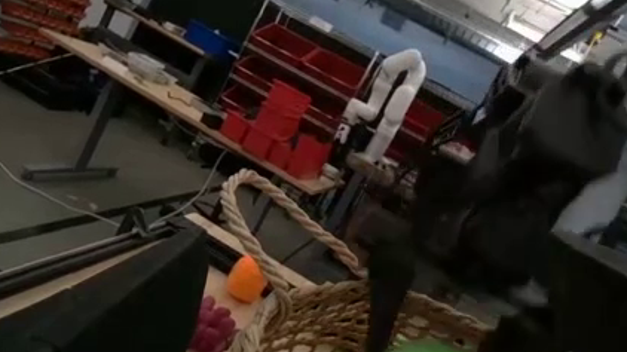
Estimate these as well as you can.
Distance the end effector must still advance to draw even with the basket @ column 299, row 345, in centimeters? Format: JSON

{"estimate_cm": 24.8}

lateral offset of the basket @ column 299, row 345 from the gripper fingers, in centimeters? Format: JSON Count right as positive.

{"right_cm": -4.5}

Up or down, and how much, to bring the fingers in line with the basket @ column 299, row 345 in the wrist camera picture, in centimeters? Format: JSON Positive means up.

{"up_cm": -23.1}

